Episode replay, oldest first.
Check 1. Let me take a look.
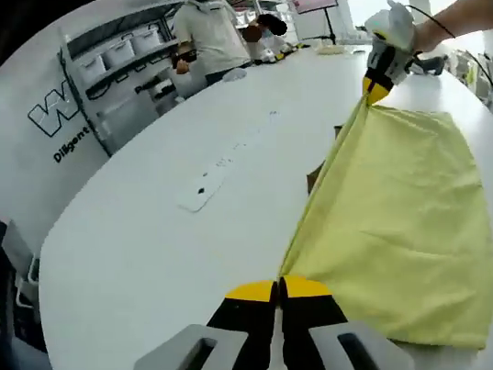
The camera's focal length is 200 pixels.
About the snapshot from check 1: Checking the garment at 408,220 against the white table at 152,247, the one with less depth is the garment.
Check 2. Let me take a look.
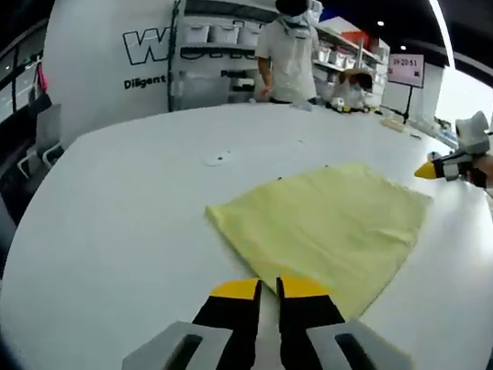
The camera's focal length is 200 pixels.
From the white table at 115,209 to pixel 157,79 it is 94.1 in.
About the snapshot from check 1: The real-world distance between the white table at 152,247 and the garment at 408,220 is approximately 10.9 in.
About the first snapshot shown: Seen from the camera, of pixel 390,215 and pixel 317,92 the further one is pixel 317,92.
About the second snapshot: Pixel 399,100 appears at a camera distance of 129.0 in.
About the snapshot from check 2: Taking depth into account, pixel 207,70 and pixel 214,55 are 9.0 in apart.
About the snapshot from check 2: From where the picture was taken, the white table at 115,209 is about 9.5 in away.
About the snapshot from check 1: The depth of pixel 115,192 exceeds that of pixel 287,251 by 9.2 in.
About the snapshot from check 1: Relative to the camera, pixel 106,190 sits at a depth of 16.1 in.
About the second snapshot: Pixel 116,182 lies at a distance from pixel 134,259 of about 7.7 in.
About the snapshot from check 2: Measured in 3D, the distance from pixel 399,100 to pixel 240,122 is 191.3 in.
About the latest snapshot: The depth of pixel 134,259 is 7.0 in.
